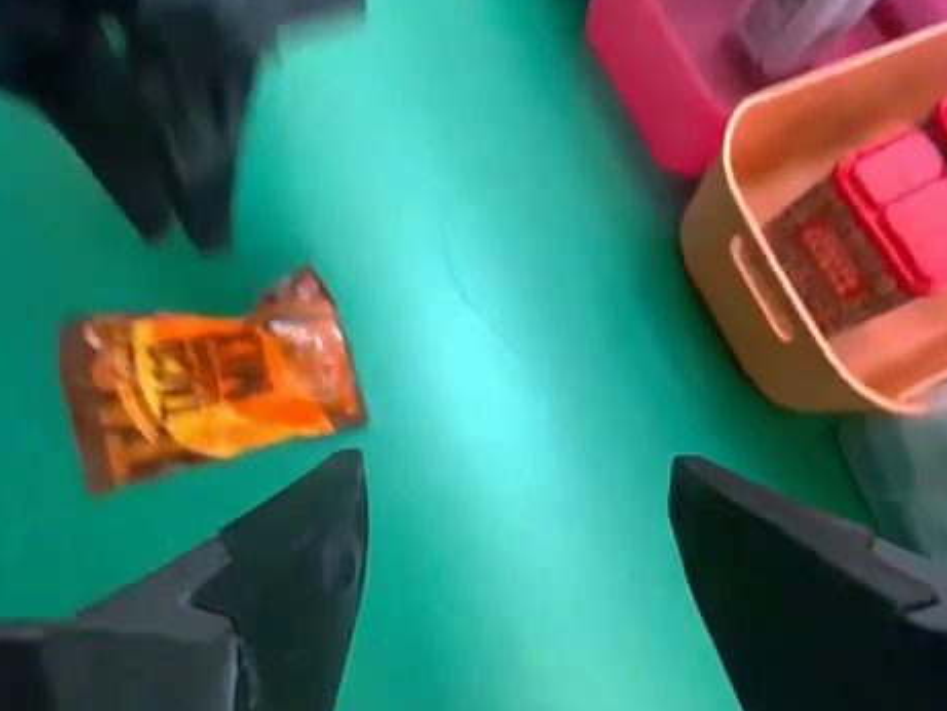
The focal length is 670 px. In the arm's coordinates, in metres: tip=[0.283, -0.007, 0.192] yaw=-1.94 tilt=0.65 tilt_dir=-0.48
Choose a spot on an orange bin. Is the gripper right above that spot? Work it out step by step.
Orange bin: at (759, 303)
Going straight down, the gripper lands at: (450, 534)
Gap right in the picture ≈ 0.127 m
Gap up in the picture ≈ 0.095 m
Picture right, in the arm's axes = (cos(yaw), sin(yaw)) = (cos(-1.94), sin(-1.94)) = (-0.361, -0.933)
Picture up, in the arm's axes = (-sin(yaw), cos(yaw)) = (0.933, -0.361)
Move = gap right * picture right + gap up * picture up = 0.127 * (-0.361, -0.933) + 0.095 * (0.933, -0.361) = (0.043, -0.153) m
Goal = tip + move = (0.283, -0.007) + (0.043, -0.153) = (0.326, -0.160) m
Length of the move = sqrt(0.043^2 + (-0.153)^2) = 0.159 m
Lined up (within 0.02 m)? 0.159 >= 0.02, so no
